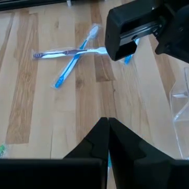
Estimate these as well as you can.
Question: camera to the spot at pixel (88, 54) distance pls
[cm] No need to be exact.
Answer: 39

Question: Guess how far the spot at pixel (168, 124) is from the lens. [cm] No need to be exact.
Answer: 30

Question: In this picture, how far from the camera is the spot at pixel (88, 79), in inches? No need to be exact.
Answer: 14

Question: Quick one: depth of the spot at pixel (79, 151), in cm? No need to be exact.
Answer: 6

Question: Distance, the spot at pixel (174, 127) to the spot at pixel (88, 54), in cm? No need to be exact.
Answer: 23

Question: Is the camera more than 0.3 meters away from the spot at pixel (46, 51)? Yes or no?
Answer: yes

